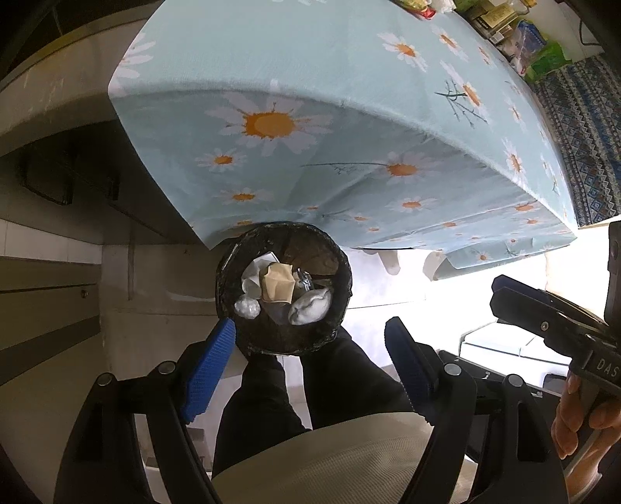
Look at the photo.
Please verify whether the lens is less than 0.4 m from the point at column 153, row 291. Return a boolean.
False
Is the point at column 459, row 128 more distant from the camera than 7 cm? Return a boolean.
True
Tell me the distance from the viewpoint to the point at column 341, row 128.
11.3 cm.
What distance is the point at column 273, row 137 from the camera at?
Approximately 12.2 cm.
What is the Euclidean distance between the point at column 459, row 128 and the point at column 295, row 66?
Around 11.0 cm.
